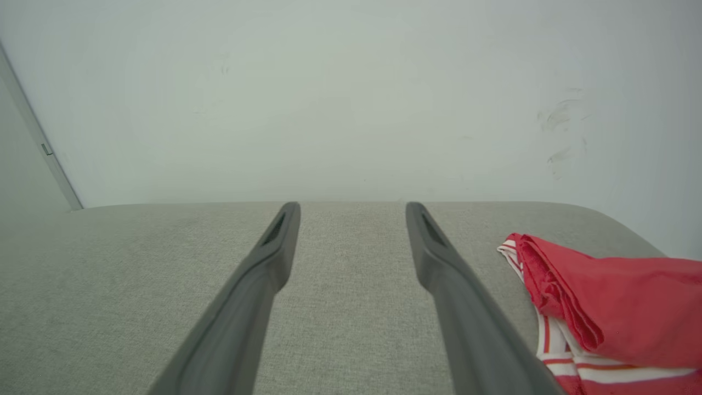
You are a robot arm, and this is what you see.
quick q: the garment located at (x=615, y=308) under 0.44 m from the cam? yes
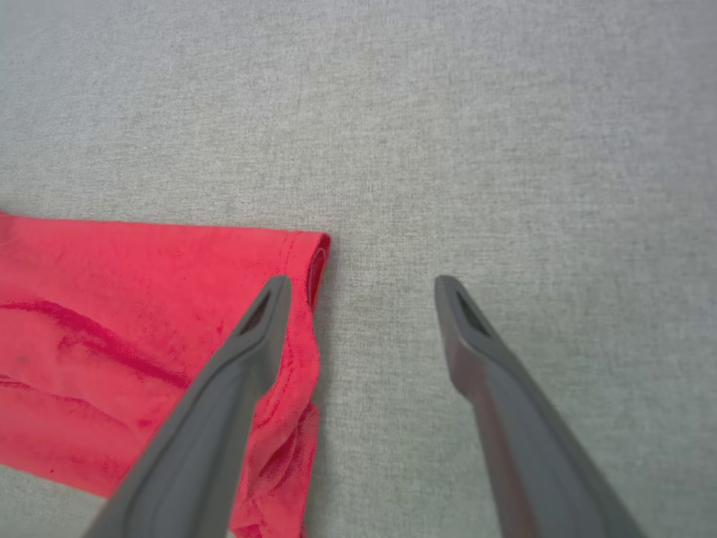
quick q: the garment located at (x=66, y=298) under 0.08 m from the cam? no
